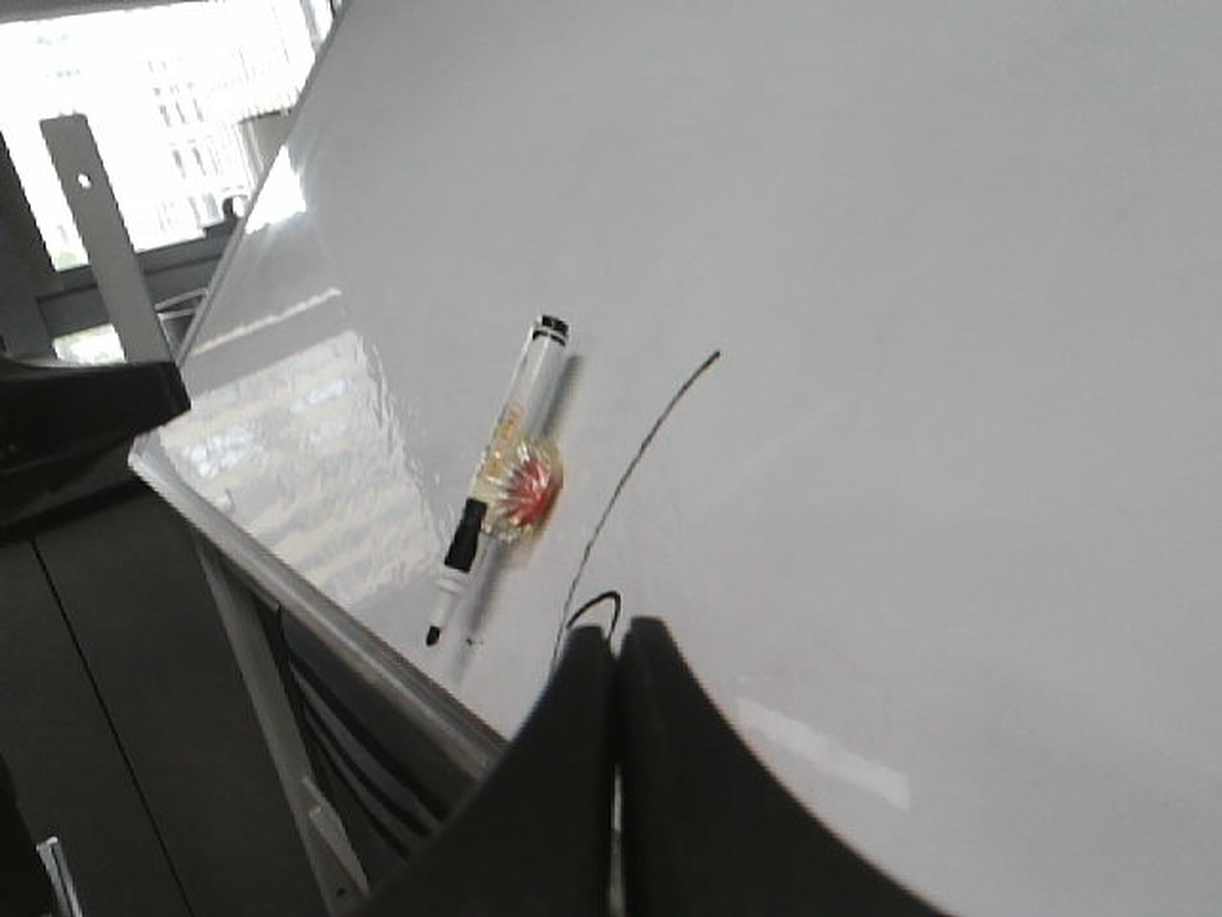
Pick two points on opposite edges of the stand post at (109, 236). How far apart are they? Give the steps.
Real size: about 3.4 cm
Edges: (84, 246), (127, 231)
Size in pixels = sqrt((127 - 84)^2 + (246 - 231)^2) = 46 px
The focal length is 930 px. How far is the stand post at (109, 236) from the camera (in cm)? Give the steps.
Depth = focal length * real size / size in pixels = 930 * 3.4 / 46 = 68.7 cm
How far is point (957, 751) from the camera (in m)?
0.234
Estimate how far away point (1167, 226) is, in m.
0.240
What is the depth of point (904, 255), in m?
0.301
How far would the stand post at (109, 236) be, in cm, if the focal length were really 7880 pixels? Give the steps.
Depth = focal length * real size / size in pixels = 7880 * 3.4 / 46 = 582.4 cm
